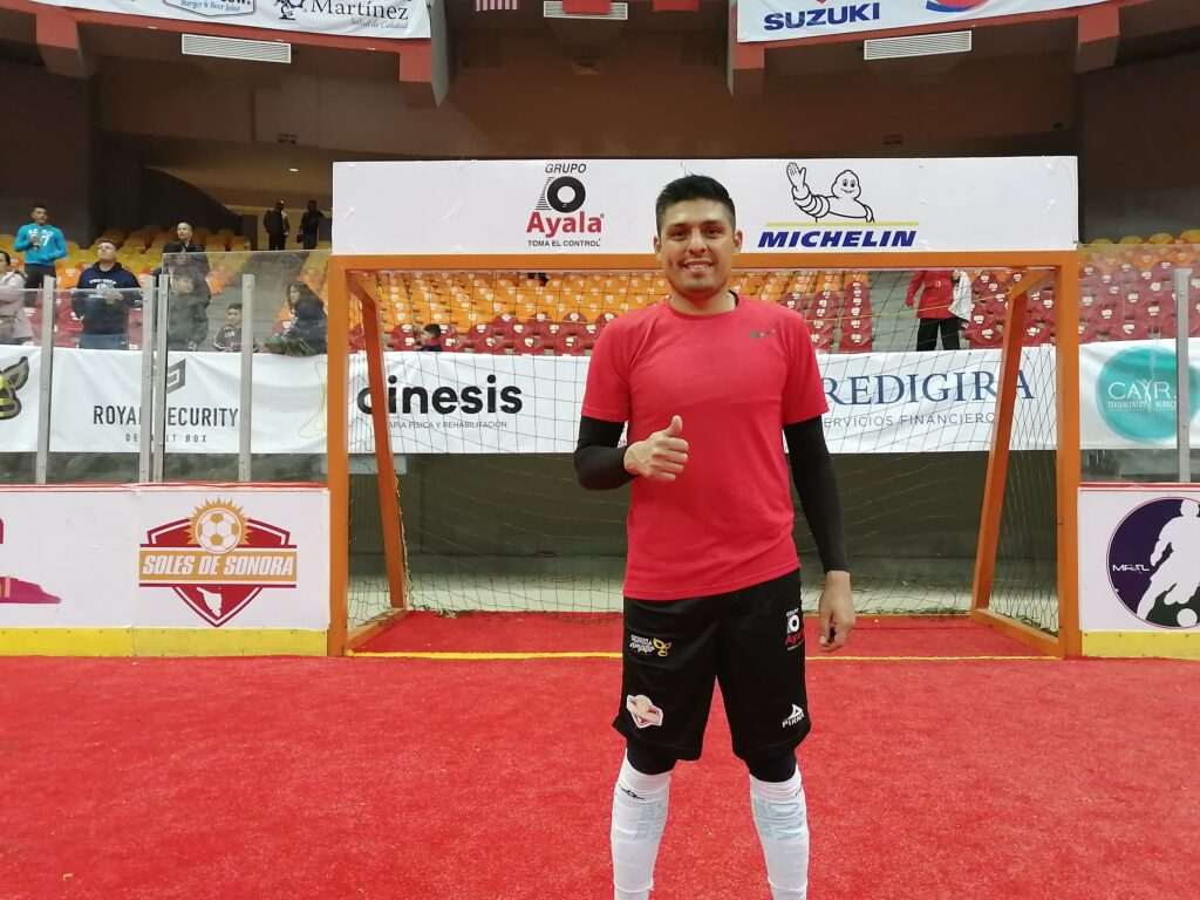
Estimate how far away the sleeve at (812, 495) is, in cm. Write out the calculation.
Opposite edges: (800, 421), (836, 571)
Physical size ≈ 33.0 cm
Size in pixels = √((836 − 800)² + (571 − 421)²) = 154 px
Focal length ≈ 940 px
Distance from the camera = focal length × physical size ÷ size in pixels = 940 × 33.0 ÷ 154 = 201.4 cm
